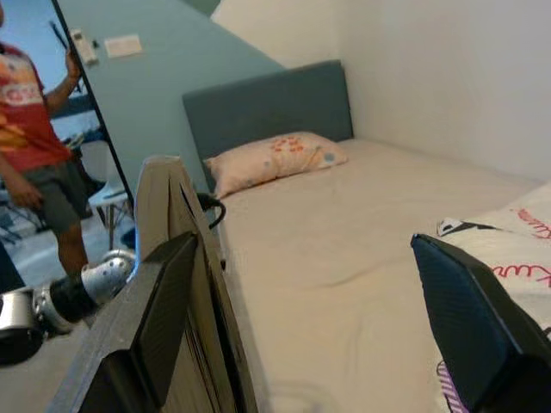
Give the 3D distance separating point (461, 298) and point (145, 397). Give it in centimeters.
around 7.5 cm
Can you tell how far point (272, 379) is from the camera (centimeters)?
around 58.5 cm
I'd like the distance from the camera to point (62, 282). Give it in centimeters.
around 40.6 cm
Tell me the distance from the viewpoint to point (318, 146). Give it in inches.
around 59.0 in
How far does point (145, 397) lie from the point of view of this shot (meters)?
around 0.072 m
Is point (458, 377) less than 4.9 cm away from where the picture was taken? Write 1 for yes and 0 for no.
0
